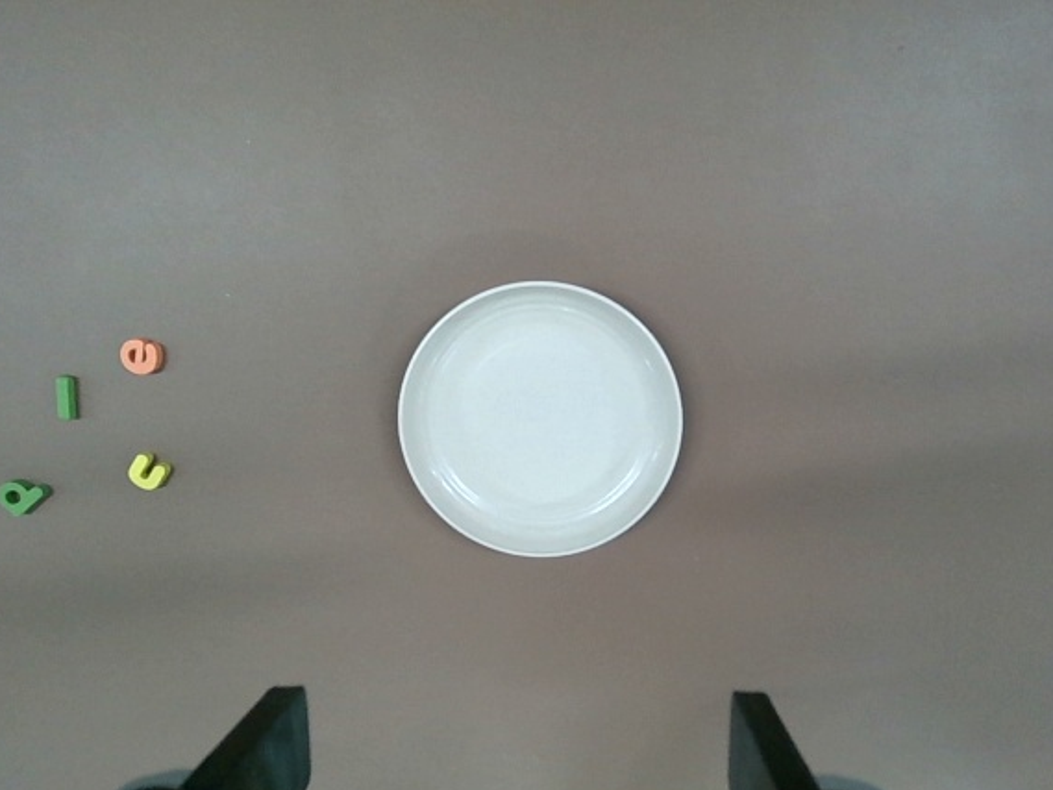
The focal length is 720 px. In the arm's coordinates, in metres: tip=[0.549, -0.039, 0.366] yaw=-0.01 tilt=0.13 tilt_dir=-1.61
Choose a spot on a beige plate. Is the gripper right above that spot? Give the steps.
Beige plate: at (539, 419)
Where the gripper would land: (553, 408)
Error right in the image: about -0.011 m
Error up in the image: about -0.007 m
Image right, in the arm's axes = (cos(yaw), sin(yaw)) = (cos(-0.01), sin(-0.01)) = (1.000, -0.010)
Image up, in the arm's axes = (-sin(yaw), cos(yaw)) = (0.010, 1.000)
Move = error right * image right + error up * image up = -0.011 * (1.000, -0.010) + (-0.007) * (0.010, 1.000) = (-0.011, -0.007) m
Target = tip + move = (0.549, -0.039) + (-0.011, -0.007) = (0.538, -0.046) m
Length of the move = sqrt((-0.011)^2 + (-0.007)^2) = 0.013 m
Lined up (within 0.02 m)? 0.013 < 0.02, so yes
